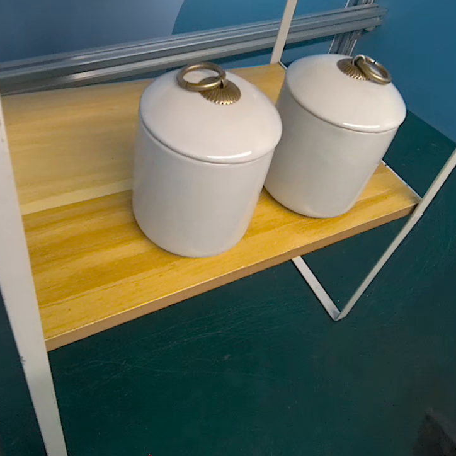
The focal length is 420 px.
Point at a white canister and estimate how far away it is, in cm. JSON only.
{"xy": [210, 119], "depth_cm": 19.7}
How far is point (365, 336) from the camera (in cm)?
40.3
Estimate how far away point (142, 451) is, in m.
0.309
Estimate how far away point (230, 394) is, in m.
0.345
